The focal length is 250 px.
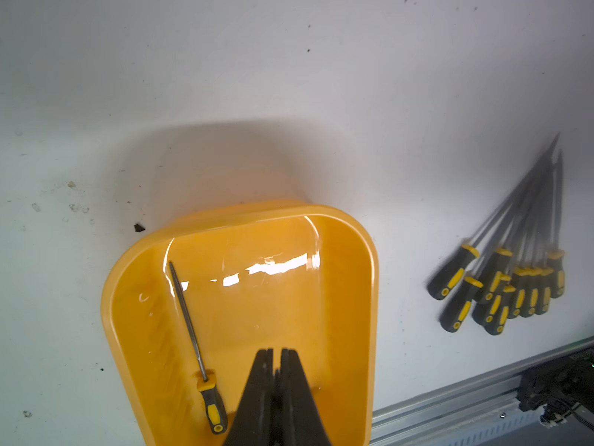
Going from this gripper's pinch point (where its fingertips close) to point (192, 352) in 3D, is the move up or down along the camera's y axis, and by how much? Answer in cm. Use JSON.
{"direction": "down", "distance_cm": 6.1}

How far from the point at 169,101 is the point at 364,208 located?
173 mm

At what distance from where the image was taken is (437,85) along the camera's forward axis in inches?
8.43

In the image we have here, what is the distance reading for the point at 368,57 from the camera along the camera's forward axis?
0.628 ft

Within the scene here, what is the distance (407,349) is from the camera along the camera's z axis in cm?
30.4

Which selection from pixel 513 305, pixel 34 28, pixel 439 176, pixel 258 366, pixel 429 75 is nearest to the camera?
pixel 258 366

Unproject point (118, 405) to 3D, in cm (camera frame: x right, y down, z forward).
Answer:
(-16.5, 15.8, 22.1)

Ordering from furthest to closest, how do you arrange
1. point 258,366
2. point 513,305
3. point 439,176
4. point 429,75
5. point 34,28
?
point 513,305, point 439,176, point 429,75, point 34,28, point 258,366

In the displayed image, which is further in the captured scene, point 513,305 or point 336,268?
point 513,305

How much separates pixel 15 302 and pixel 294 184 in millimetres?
226

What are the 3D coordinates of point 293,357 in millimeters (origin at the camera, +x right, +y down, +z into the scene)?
(-1, 44, 88)

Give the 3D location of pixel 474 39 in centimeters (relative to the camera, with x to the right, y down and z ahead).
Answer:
(14.3, -14.0, 21.1)

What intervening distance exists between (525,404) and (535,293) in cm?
19.5

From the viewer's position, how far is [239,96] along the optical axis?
17.4 centimetres

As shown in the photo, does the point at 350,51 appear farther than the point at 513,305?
No

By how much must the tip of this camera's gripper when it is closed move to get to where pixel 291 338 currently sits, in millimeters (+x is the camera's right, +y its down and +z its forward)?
(0, 57, 152)

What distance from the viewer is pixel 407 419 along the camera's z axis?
34.6 centimetres

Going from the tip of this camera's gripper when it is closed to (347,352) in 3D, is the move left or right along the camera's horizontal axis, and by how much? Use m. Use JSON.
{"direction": "right", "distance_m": 0.050}

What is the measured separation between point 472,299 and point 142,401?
32.0cm

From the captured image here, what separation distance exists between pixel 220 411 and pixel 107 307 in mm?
172

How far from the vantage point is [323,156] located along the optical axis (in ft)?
0.672

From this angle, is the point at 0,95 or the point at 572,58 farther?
the point at 572,58

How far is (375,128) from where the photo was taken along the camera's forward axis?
8.27 inches

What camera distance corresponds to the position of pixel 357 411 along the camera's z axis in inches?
8.98

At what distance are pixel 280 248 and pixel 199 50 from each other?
0.147 meters

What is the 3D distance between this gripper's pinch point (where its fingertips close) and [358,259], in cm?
9.9

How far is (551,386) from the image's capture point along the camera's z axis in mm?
393
